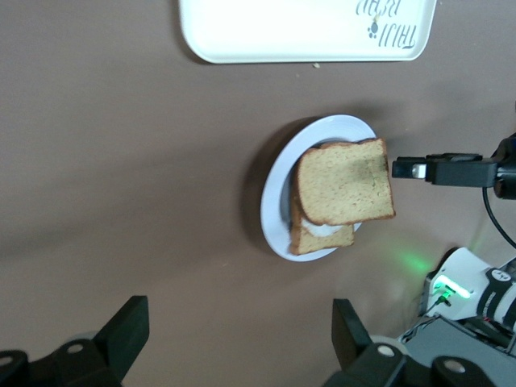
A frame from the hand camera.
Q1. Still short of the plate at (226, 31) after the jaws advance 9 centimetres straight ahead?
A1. Yes.

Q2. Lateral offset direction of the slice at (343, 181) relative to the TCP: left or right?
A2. Right.

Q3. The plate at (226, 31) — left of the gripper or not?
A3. Yes.

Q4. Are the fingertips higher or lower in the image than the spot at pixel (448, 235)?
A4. Lower.

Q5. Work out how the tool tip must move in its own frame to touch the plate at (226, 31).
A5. 2.5 centimetres left, 21.9 centimetres up, 17.7 centimetres forward.

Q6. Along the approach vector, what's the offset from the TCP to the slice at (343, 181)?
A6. About 25.9 centimetres.

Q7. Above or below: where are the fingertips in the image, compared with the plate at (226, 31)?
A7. Below.

